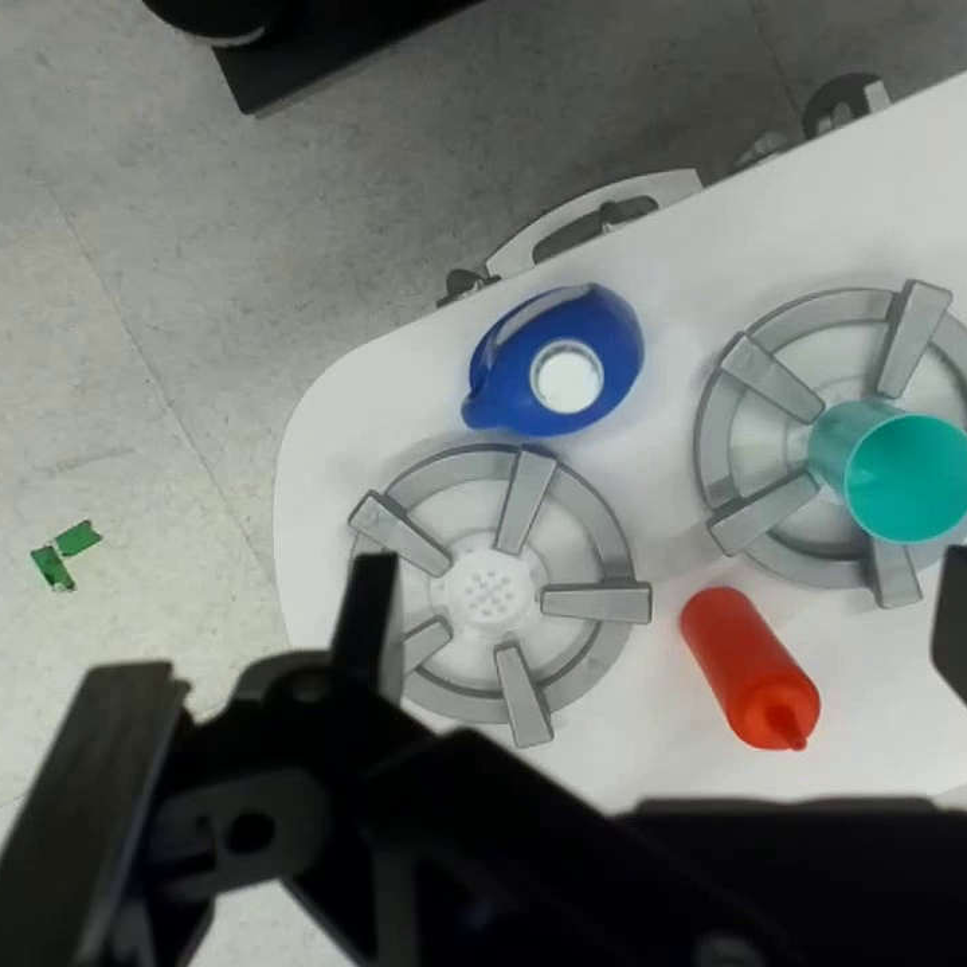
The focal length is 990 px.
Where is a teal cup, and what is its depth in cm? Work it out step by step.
Pixel: (893, 458)
Endpoints: (874, 536), (909, 410)
Apparent size = sqrt((909 - 874)^2 + (536 - 410)^2) = 131 px
Physical size ≈ 4.9 cm
Depth = focal length * physical size / apparent size = 990 * 4.9 / 131 = 37.0 cm
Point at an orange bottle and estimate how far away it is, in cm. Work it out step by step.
Pixel: (762, 686)
Endpoints: (715, 697), (782, 646)
Apparent size = sqrt((782 - 715)^2 + (697 - 646)^2) = 84 px
Physical size ≈ 3.3 cm
Depth = focal length * physical size / apparent size = 990 * 3.3 / 84 = 38.9 cm
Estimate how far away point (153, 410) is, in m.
0.917
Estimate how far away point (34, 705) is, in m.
0.979
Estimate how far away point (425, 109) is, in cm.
85.8
